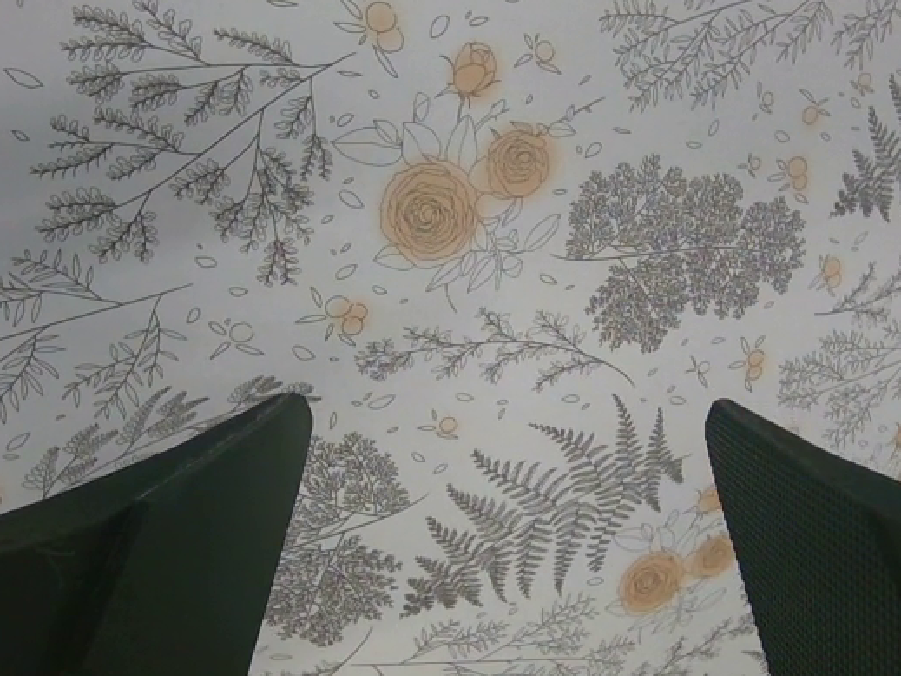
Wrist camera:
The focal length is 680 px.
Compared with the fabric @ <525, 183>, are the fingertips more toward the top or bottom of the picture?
Bottom.
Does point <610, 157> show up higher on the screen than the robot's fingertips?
Yes.
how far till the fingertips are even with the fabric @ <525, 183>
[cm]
14.1 centimetres.
